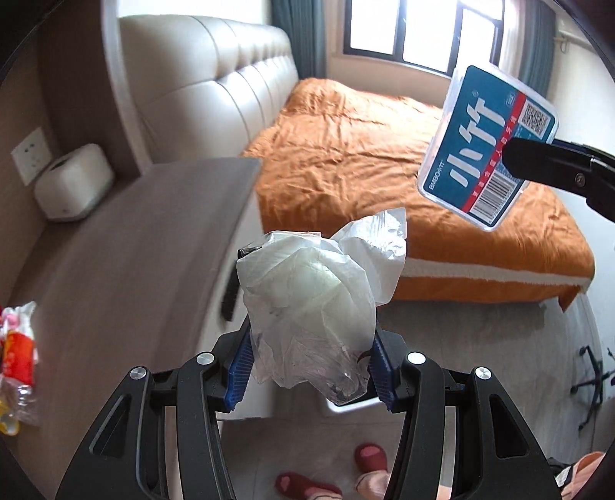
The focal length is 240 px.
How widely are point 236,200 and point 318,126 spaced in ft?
3.13

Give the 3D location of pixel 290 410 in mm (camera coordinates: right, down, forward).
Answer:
(-63, 573, 746)

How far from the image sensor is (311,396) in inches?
30.79

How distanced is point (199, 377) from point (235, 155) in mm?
720

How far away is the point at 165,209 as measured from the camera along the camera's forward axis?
9.56 inches

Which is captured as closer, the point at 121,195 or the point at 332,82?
the point at 121,195

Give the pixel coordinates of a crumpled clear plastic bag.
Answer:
(311, 307)

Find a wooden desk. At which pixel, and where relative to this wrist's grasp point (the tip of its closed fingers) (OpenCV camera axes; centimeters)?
(126, 269), offset (-18.3, -2.2, 5.8)

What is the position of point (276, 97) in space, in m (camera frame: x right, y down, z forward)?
(-0.157, -0.815, 1.007)

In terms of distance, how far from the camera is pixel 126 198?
263 millimetres

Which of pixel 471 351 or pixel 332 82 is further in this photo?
pixel 332 82

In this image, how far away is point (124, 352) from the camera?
13.7 centimetres

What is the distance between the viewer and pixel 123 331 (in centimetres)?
14.8

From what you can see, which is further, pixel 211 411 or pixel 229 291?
pixel 229 291

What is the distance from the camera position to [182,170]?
0.979 ft

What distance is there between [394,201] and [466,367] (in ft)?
2.65

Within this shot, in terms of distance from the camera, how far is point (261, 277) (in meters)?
0.09

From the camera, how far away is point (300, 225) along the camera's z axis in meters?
0.65

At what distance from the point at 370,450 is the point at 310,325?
87.4 cm
